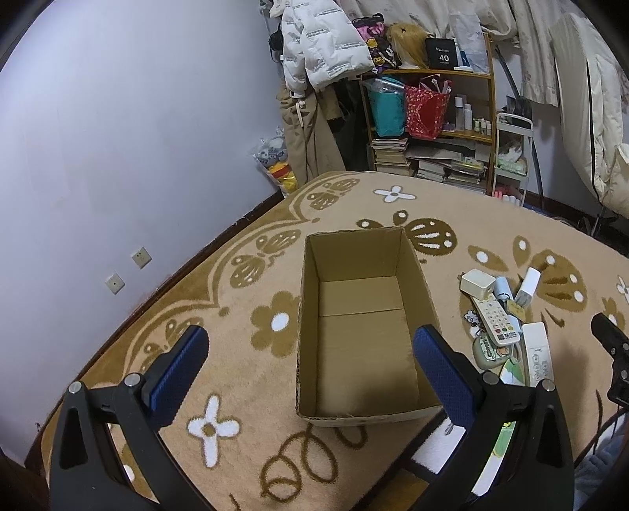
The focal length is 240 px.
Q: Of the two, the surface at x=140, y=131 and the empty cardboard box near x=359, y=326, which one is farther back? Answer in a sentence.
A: The surface at x=140, y=131 is further.
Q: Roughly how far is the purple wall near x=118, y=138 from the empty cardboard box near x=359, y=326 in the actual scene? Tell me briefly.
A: About 120.4 cm, straight-line.
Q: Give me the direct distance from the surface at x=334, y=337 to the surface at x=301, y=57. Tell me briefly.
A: ~105.4 cm
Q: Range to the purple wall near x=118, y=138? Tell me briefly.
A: About 73.5 cm.
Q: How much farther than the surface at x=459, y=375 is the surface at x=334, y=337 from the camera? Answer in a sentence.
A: The surface at x=334, y=337 sits 27.1 cm further back.
